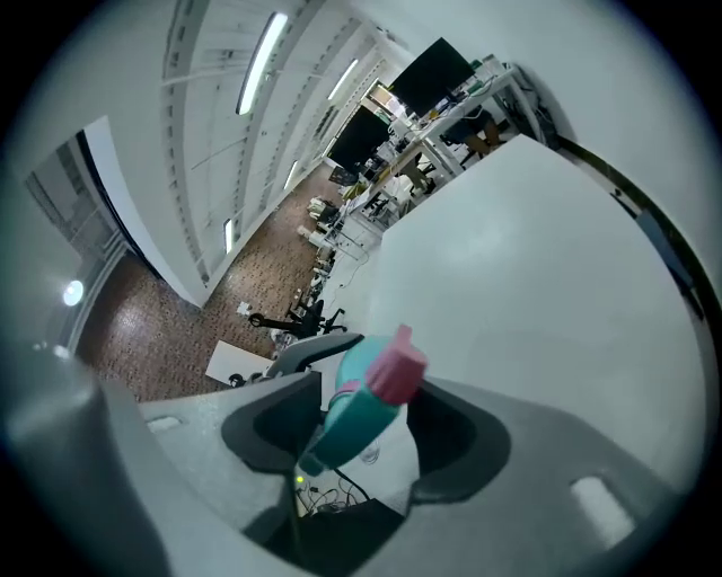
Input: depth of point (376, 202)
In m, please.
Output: approx. 3.020 meters
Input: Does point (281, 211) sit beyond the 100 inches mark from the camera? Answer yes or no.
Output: yes
